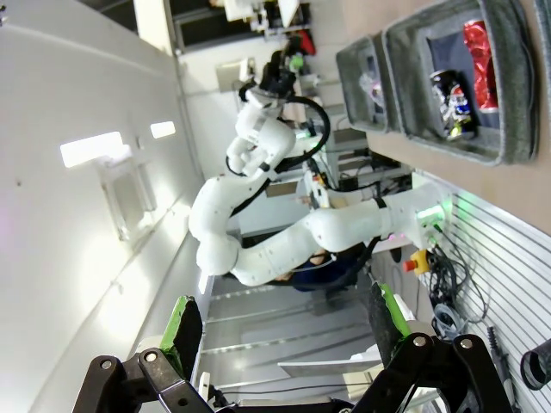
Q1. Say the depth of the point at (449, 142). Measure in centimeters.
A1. 46.5 cm

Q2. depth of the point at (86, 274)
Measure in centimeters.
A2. 201.8 cm

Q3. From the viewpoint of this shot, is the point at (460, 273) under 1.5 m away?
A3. yes

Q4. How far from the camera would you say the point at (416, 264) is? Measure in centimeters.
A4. 99.0 cm

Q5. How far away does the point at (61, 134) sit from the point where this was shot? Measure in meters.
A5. 1.955 m

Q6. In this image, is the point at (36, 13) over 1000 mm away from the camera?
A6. yes

